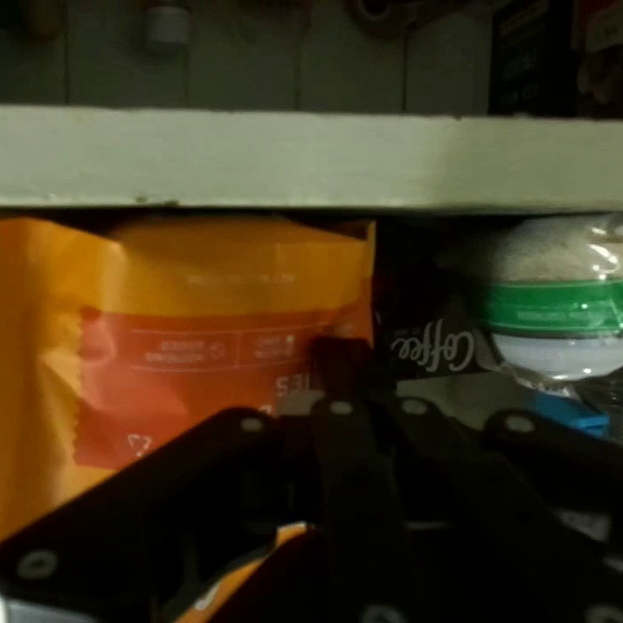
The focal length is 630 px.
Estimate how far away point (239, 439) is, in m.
0.114
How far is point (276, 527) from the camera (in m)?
0.125
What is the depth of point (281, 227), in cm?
16.2
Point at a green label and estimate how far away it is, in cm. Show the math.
Position in the image: (581, 308)
Edges: (569, 281), (569, 332)
Size in pixels = 332 − 281 = 51 px
True size ≈ 1.8 cm
Distance from the camera = focal length × true size ÷ size in pixels = 630 × 1.8 ÷ 51 = 22.2 cm
